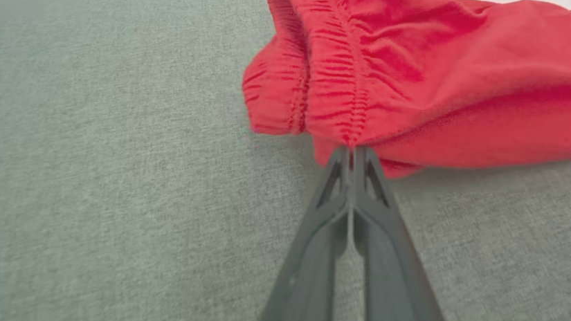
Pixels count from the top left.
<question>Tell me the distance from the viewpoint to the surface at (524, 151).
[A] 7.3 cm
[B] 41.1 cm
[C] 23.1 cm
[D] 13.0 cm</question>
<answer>D</answer>
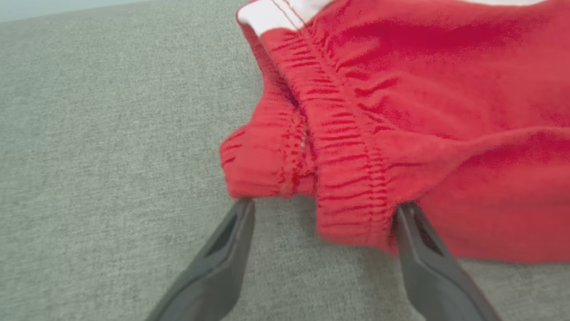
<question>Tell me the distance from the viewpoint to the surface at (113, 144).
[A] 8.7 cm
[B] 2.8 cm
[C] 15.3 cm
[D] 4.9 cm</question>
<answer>C</answer>
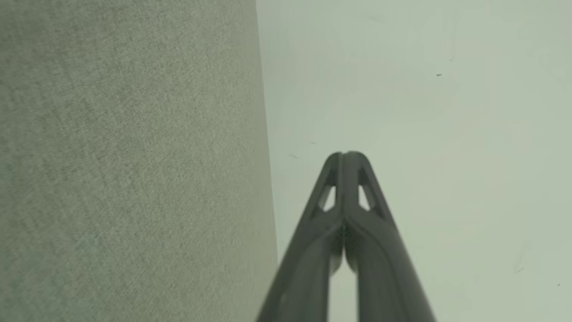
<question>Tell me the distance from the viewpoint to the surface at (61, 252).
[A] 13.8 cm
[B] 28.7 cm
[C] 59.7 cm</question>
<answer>A</answer>
